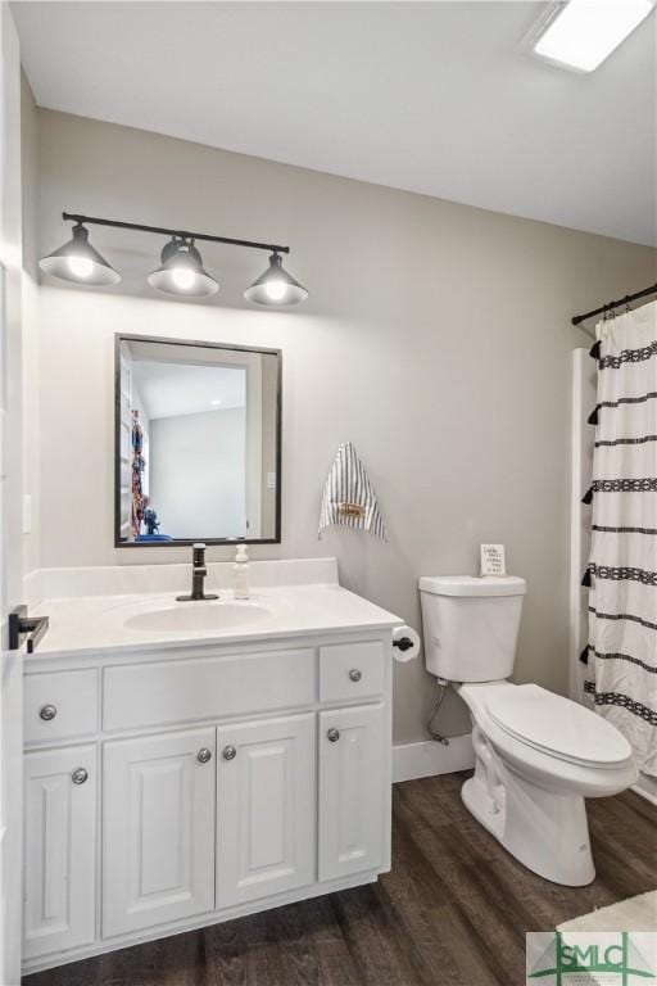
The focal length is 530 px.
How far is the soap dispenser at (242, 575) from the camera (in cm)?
181.4
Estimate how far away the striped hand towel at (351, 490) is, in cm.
202.7
